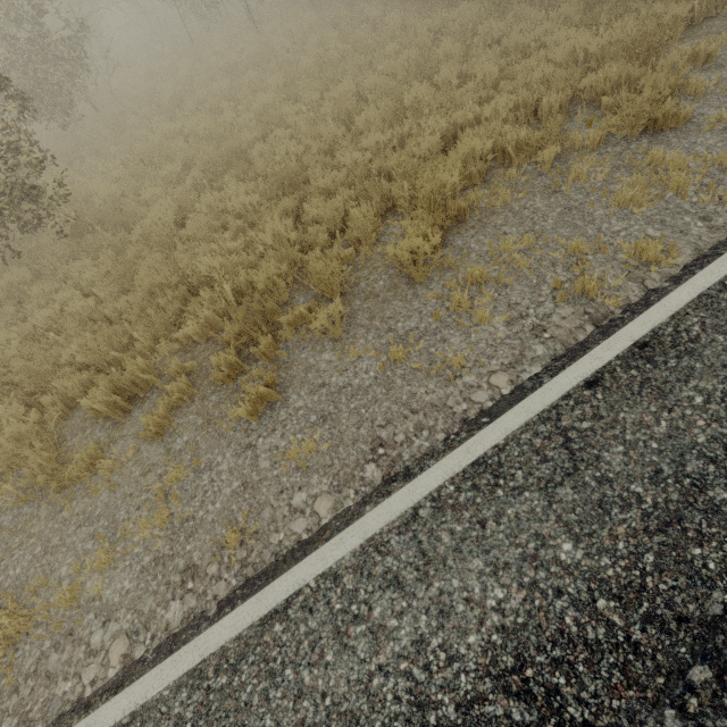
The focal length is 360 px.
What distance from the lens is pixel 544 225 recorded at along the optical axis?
4.54 metres

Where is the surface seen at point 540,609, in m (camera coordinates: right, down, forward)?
(1.10, 1.53, 2.26)

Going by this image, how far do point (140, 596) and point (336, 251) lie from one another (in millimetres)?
4358

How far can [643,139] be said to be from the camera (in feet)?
16.4

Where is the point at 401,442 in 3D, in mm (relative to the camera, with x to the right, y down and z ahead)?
(350, 727, 3348)

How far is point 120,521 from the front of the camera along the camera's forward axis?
3.70m

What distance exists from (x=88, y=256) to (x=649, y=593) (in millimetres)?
9456

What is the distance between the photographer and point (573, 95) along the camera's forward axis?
6.38m

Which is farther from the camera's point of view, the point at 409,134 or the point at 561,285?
the point at 409,134

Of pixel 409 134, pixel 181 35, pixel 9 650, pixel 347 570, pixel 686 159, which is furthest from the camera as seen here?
pixel 181 35

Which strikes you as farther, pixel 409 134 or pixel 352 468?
pixel 409 134

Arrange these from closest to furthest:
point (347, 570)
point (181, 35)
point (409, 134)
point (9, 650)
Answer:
point (347, 570) → point (9, 650) → point (409, 134) → point (181, 35)

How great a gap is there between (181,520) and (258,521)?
844 mm

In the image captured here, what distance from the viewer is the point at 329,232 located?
20.0 feet

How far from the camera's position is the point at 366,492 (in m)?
3.15

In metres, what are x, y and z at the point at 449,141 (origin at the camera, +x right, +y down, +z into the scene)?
(1.54, -3.99, 6.54)

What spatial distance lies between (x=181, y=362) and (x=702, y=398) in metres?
5.18

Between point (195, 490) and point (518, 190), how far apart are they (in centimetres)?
553

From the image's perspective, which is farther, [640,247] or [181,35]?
[181,35]

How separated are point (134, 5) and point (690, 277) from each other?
33.4m

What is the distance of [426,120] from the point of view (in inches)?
259

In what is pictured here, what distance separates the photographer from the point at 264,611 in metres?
2.73

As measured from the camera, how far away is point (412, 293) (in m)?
4.46
